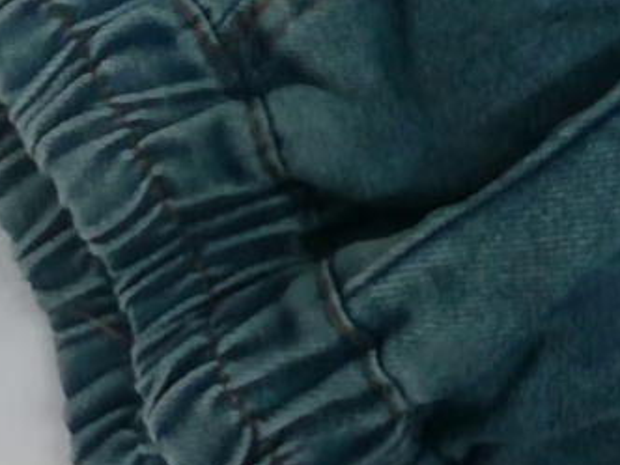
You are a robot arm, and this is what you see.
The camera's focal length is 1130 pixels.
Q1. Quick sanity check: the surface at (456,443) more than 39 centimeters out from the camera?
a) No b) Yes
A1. a) No

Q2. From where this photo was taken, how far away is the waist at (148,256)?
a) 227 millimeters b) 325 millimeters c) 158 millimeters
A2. a) 227 millimeters

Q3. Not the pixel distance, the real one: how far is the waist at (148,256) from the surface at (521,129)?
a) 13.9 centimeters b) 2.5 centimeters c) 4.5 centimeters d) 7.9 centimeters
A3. d) 7.9 centimeters

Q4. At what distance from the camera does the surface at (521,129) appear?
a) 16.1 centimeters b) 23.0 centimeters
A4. b) 23.0 centimeters

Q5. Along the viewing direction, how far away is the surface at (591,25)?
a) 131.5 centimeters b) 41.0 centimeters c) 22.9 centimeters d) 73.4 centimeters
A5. c) 22.9 centimeters

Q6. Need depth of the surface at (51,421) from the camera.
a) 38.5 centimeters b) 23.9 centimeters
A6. b) 23.9 centimeters

